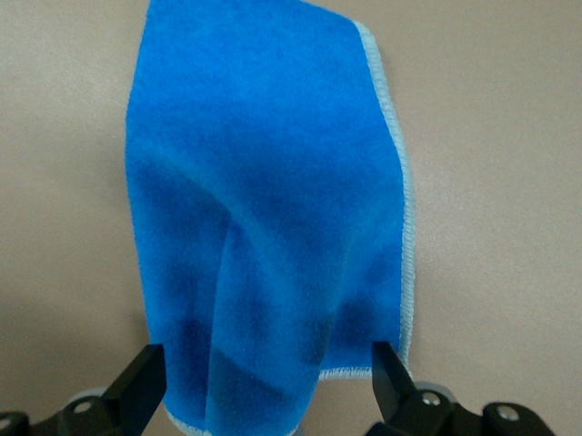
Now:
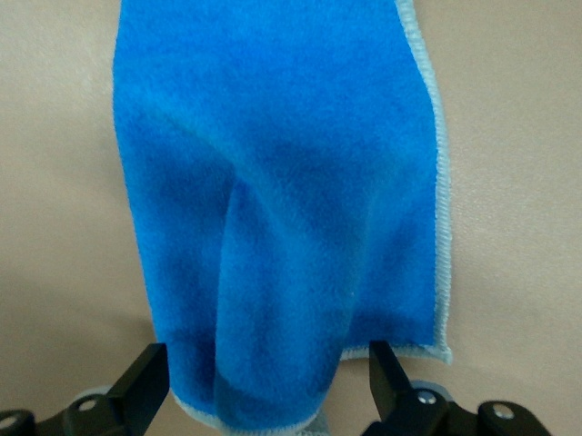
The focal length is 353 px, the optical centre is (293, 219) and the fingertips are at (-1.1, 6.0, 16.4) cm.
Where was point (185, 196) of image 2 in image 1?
[185, 234]
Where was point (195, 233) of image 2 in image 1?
[193, 267]
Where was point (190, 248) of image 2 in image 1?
[188, 279]
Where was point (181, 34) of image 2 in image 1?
[188, 94]
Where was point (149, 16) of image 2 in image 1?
[161, 77]
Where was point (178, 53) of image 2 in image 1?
[185, 110]
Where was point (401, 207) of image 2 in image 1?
[373, 250]
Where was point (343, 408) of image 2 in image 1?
[318, 423]
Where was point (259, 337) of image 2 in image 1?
[248, 361]
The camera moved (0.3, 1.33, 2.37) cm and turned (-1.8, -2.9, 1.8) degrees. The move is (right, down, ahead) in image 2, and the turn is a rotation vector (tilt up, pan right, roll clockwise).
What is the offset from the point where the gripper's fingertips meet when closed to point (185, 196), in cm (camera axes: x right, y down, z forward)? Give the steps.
Match in image 1: (185, 234)
Lens distortion: small
With the camera's turn undone = (185, 234) rotated by (1.8, 2.9, -1.8) degrees = (205, 226)
Disparity in y = 226 − 196 = 30 px
Pixels from centre = 226 − 219 = 7 px
Depth = (focal length × move down − pixels from centre × move ahead) ÷ disparity = (353 × 1.33 − 7 × 2.37) ÷ 30 = (469.49 − 16.59) ÷ 30 = 452.9 ÷ 30 = 15.1 cm
Right of the camera = (x − centre x) × depth ÷ focal length = (185 − 293) × 15.1 ÷ 353 = -4.6 cm
Down from the camera = (y − centre y) × depth ÷ focal length = (196 − 219) × 15.1 ÷ 353 = -1.0 cm
From the fingertips = (right, down, depth) − fingertips = (-4.6, -1.0, 15.1) − (-1.1, 6.0, 16.4) = (-3.5, -7.0, -1.3) cm
Between the fingers? no
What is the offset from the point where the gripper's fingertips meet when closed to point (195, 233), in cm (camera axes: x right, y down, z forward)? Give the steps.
Match in image 1: (193, 267)
Lens distortion: small
With the camera's turn undone = (193, 267) rotated by (1.8, 2.9, -1.8) degrees = (214, 258)
Disparity in y = 258 − 233 = 25 px
Pixels from centre = 258 − 219 = 39 px
Depth = (focal length × move down − pixels from centre × move ahead) ÷ disparity = (353 × 1.33 − 39 × 2.37) ÷ 25 = (469.49 − 92.43) ÷ 25 = 377.06 ÷ 25 = 15.1 cm
Right of the camera = (x − centre x) × depth ÷ focal length = (195 − 293) × 15.1 ÷ 353 = -4.2 cm
Down from the camera = (y − centre y) × depth ÷ focal length = (233 − 219) × 15.1 ÷ 353 = 0.6 cm
From the fingertips = (right, down, depth) − fingertips = (-4.2, 0.6, 15.1) − (-1.1, 6.0, 16.4) = (-3.1, -5.4, -1.3) cm
Between the fingers? no
